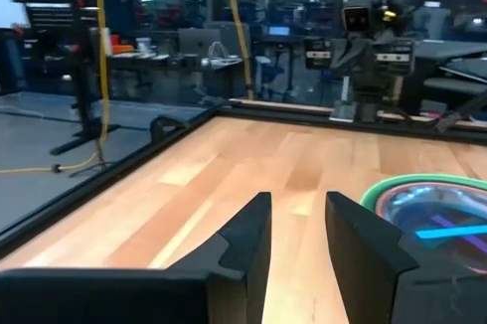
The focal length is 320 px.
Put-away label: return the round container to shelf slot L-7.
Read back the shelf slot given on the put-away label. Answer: The shelf slot given is L-7.
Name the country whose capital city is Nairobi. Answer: Kenya
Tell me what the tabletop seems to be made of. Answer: The tabletop seems to be made of light-coloured wood.
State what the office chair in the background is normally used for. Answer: It is normally used for sitting on, usually while working at a desk.
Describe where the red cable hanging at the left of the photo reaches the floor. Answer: The cable hanging at the left is yellow, not red, and it reaches the floor beside the table near a dark stand.
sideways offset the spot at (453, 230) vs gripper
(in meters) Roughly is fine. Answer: 0.19 meters right.
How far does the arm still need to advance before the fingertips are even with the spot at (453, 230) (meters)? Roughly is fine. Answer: ~0.20 meters.
